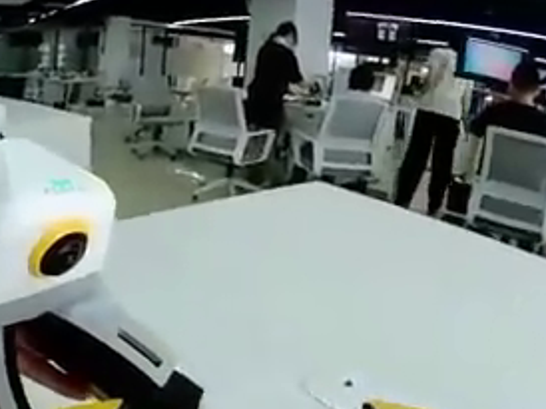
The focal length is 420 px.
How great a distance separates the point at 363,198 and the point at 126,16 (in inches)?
206.43

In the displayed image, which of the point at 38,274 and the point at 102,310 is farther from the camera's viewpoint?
the point at 102,310

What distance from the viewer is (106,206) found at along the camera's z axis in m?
0.137

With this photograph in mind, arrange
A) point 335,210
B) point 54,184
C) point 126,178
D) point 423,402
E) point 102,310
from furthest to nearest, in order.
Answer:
point 126,178 → point 335,210 → point 423,402 → point 102,310 → point 54,184

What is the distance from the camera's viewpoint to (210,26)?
548.1 centimetres

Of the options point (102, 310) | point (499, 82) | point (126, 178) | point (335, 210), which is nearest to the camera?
point (102, 310)

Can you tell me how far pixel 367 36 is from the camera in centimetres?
339.4

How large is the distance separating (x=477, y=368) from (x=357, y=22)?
3.532 m

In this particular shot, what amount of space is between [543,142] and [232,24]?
469.0cm

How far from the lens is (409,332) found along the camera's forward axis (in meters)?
0.457

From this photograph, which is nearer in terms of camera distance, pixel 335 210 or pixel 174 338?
pixel 174 338

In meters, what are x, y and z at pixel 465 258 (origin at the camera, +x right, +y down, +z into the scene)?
(0.342, 0.092, 0.685)

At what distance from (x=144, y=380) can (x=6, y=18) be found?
5.845 m

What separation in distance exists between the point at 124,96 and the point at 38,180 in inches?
206.48

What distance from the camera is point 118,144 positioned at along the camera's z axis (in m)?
4.670

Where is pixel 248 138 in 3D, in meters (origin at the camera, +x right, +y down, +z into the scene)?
(-0.176, -0.477, 3.012)

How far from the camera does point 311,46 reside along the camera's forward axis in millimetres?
5379

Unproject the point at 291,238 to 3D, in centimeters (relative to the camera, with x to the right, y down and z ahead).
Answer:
(3.2, 5.6, 69.3)

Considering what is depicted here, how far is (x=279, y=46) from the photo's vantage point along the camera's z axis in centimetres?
314.6

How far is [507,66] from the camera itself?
8.707 ft

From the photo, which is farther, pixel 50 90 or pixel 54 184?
pixel 50 90

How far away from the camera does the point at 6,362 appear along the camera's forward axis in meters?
0.129
